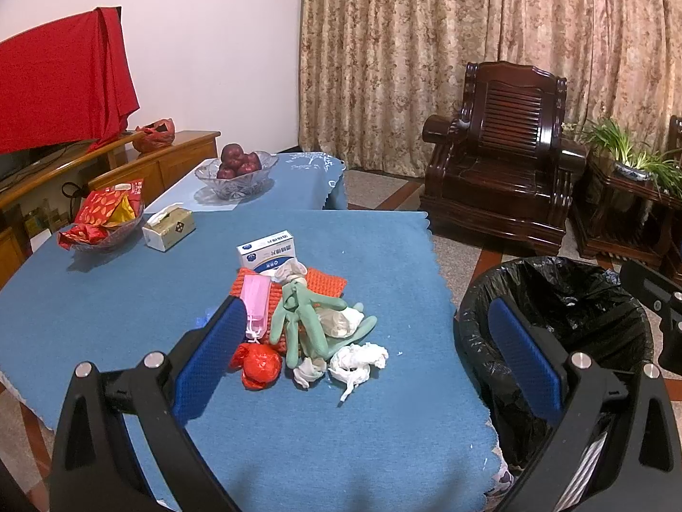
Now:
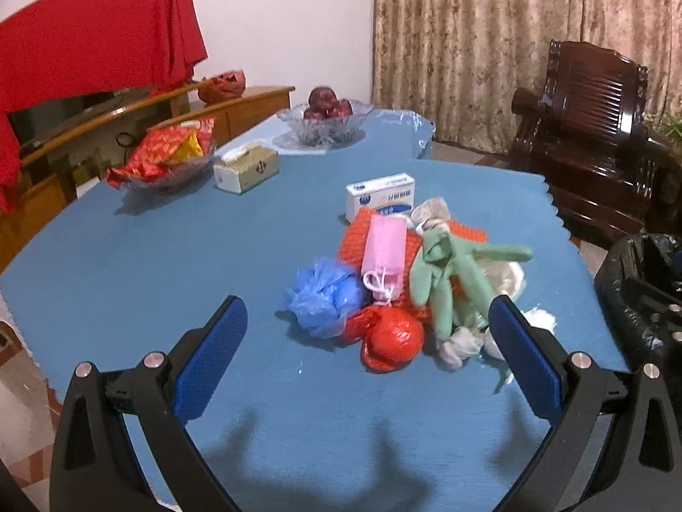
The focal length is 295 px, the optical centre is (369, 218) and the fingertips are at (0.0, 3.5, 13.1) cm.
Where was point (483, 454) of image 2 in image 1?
[325, 450]
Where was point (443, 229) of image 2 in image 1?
[295, 284]
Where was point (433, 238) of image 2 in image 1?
[288, 291]
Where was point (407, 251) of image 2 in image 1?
[271, 301]
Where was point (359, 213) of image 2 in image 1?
[240, 272]
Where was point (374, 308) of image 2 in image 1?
[245, 344]
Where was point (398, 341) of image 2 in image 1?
[259, 368]
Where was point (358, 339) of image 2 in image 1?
[240, 366]
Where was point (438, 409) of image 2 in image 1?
[294, 416]
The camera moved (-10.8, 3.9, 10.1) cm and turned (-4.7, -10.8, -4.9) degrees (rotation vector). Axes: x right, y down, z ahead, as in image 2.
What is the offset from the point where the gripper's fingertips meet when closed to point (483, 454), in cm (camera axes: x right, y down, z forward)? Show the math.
In image 1: (325, 450)
Lens distortion: too large to triangulate
Estimated depth ≈ 16.1 cm
Right of the camera ≈ 8.8 cm
Down from the camera ≈ 18.4 cm
Offset = (right, down, depth) − fingertips = (8.8, 18.4, 16.1) − (0.0, 3.5, 13.1) = (8.8, 14.9, 3.0) cm
Between the fingers? no
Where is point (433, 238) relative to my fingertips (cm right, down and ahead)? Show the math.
In image 1: (288, 291)
Lens distortion: too large to triangulate
Estimated depth ≈ 30.0 cm
Right of the camera = (x − centre x) × depth / focal length = (433 − 369) × 30.0 / 295 = 6.5 cm
Down from the camera = (y − centre y) × depth / focal length = (238 − 218) × 30.0 / 295 = 2.0 cm
Offset = (right, down, depth) − fingertips = (6.5, 2.0, 30.0) − (0.0, 3.5, 13.1) = (6.5, -1.5, 16.9) cm
Between the fingers? no
